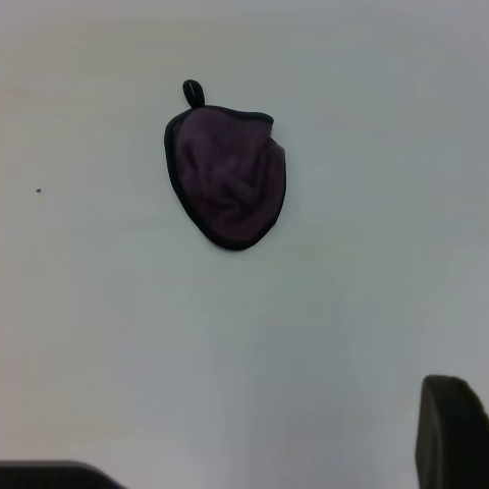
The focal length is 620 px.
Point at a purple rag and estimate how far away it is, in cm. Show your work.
Location: (226, 176)
Edges: (165, 145), (283, 199)
Size in pixels = sqrt((283 - 165)**2 + (199 - 145)**2) = 130 px
Real size ~ 13.1 cm
Depth = focal length * real size / size in pixels = 620 * 13.1 / 130 = 62.5 cm
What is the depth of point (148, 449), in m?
0.468
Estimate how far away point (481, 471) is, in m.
0.088
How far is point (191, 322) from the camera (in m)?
0.521
